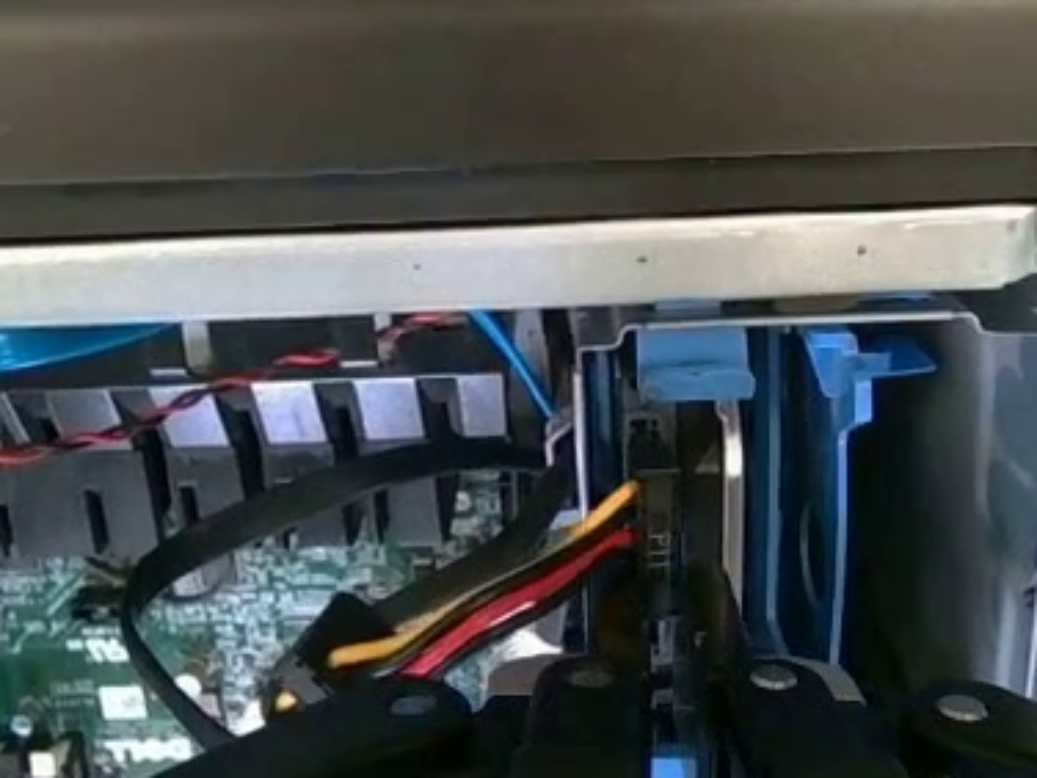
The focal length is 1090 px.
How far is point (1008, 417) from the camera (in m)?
0.186
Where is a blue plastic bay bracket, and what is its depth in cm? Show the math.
Location: (690, 365)
Edge pixels: (638, 364), (746, 364)
Size in pixels = 746 - 638 = 108 px
Actual size: about 1.5 cm
Depth = focal length * actual size / size in pixels = 1090 * 1.5 / 108 = 15.1 cm
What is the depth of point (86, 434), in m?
0.226
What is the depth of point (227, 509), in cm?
23.1
